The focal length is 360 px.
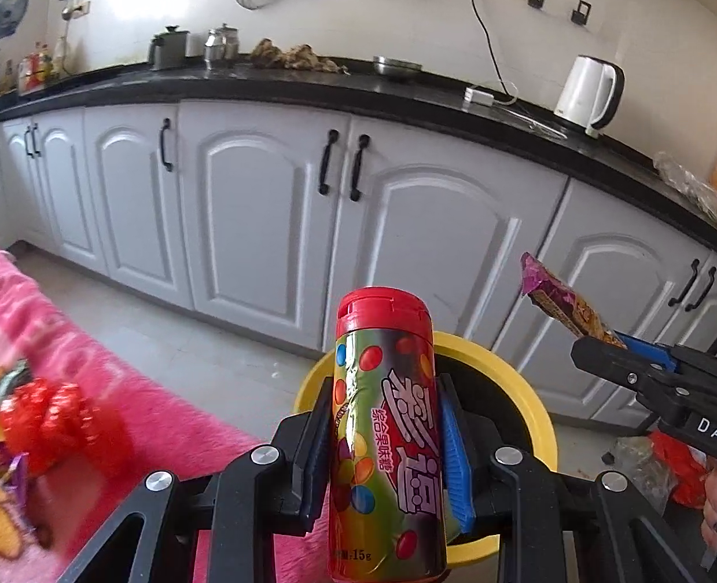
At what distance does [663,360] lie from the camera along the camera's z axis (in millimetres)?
146

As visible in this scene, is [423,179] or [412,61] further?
[412,61]

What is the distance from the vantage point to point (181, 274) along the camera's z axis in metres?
0.912

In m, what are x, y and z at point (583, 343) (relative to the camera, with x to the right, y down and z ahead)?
(0.118, 0.026, 0.159)

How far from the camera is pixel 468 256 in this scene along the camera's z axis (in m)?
0.663

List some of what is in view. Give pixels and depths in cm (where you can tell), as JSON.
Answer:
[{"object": "pink blanket", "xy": [111, 377], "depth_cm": 24.6}, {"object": "red crumpled wrapper", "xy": [59, 429]}, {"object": "yellow-rimmed trash bin", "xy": [528, 400], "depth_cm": 36.0}, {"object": "red-capped candy tube", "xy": [386, 435], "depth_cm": 8.8}]

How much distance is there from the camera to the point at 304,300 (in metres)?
0.839

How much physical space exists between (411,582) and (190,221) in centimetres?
87.8

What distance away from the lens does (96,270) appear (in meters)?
1.037

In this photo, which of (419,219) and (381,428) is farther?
(419,219)

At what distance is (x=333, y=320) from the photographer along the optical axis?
0.850m

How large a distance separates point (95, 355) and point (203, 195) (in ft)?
1.851

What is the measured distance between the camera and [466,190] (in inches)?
23.26

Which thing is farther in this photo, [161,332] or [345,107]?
[161,332]

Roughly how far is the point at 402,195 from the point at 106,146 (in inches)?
31.52

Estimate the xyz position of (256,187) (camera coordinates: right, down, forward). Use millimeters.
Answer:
(-213, -215, 698)

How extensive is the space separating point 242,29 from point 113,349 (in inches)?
45.87

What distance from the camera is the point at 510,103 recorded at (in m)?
0.786
